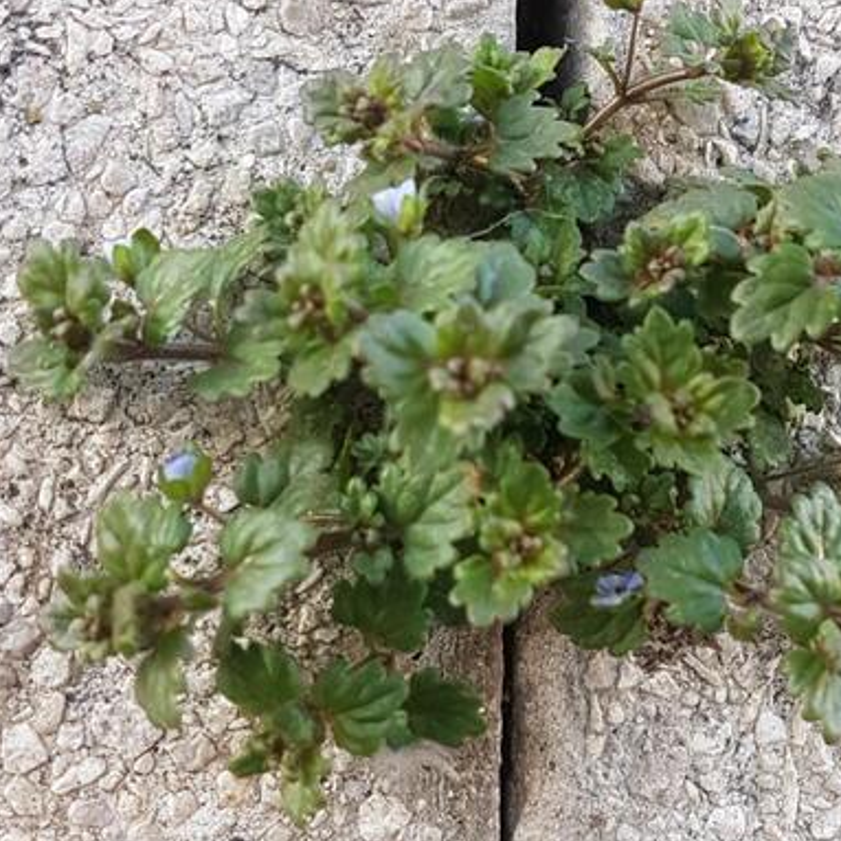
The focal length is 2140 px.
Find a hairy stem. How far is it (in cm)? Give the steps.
Pixel: (640, 95)
Opposite edges: (582, 130), (699, 64)
Apparent size = √((699 - 582)² + (130 - 64)²) = 134 px
Actual size ≈ 1.5 cm
Distance = focal length × actual size / apparent size = 2140 × 1.5 / 134 = 24.0 cm
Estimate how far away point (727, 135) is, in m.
0.255
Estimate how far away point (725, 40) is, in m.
0.238
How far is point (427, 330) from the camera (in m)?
0.202
